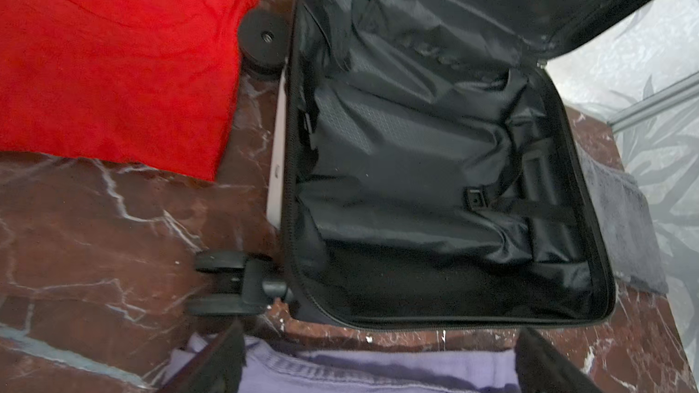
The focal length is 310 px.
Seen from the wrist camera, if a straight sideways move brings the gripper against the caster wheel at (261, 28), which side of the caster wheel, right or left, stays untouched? Left
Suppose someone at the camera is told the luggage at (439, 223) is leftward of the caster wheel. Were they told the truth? No
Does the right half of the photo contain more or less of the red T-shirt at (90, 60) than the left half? Less
